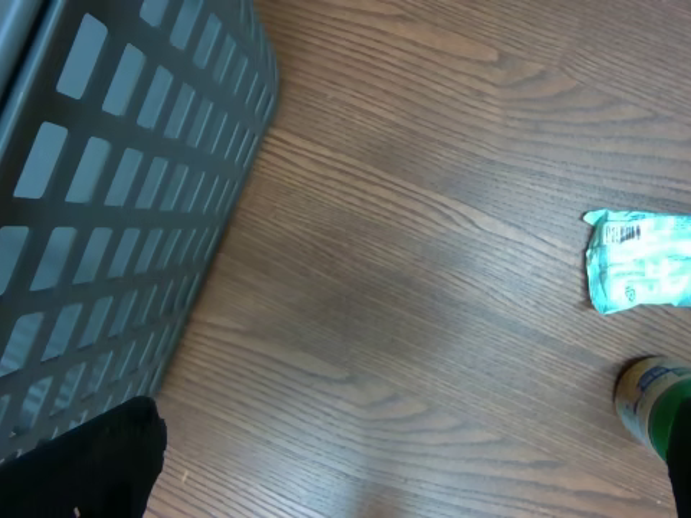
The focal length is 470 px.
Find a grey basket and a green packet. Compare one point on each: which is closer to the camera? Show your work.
Grey basket: at (79, 223), depth: about 18.1 cm
Green packet: at (665, 258), depth: about 33.8 cm
Comparison: 18.1 < 33.8
Answer: grey basket
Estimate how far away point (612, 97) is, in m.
0.365
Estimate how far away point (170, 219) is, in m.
0.258
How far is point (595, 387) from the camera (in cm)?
37.3
